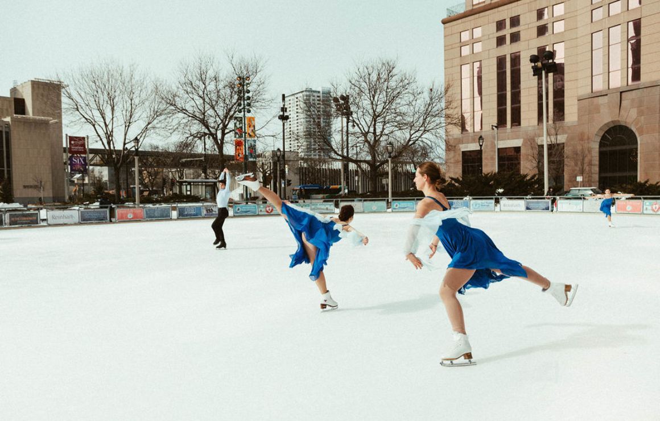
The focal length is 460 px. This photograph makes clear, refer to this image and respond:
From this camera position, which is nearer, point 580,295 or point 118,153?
point 580,295

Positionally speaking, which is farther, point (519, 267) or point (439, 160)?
point (439, 160)

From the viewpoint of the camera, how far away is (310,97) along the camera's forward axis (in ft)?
129

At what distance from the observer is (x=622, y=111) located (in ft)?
136

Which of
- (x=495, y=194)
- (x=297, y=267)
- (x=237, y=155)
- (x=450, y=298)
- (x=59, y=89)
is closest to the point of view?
(x=450, y=298)

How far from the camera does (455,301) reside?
153 inches

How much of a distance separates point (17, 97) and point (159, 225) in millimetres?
49235

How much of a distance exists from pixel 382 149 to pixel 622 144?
897 inches

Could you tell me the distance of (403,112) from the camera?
34.9m

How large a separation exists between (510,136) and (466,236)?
174 feet

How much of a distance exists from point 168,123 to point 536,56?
1038 inches

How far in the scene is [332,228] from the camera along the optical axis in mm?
5680

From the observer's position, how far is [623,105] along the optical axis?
1623 inches

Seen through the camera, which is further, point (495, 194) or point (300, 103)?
point (300, 103)

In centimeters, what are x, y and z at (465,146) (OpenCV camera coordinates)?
(1641, -774, 5572)

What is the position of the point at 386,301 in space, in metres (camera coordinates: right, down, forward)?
(0.76, 1.21, 6.16)

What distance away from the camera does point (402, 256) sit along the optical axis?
34.0 feet

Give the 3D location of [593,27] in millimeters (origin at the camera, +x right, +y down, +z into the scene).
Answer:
(24859, -17334, 43531)

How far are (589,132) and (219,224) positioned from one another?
4306cm

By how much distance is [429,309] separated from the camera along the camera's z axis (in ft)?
18.6

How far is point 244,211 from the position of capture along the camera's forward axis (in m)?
28.2

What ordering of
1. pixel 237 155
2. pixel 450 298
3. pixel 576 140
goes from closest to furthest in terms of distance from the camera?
pixel 450 298
pixel 237 155
pixel 576 140

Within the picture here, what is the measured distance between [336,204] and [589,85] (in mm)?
28868
